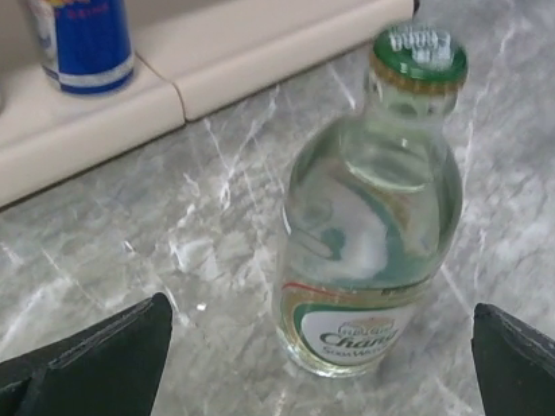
To photograph it on a seamless paper sweep, which of the bottle at [373, 199] or the green cap at [418, 58] would need the longer sheet? the bottle
Which would hide a smaller part of the camera image when carried close to the lens, the bottle at [373, 199] or the green cap at [418, 58]? the green cap
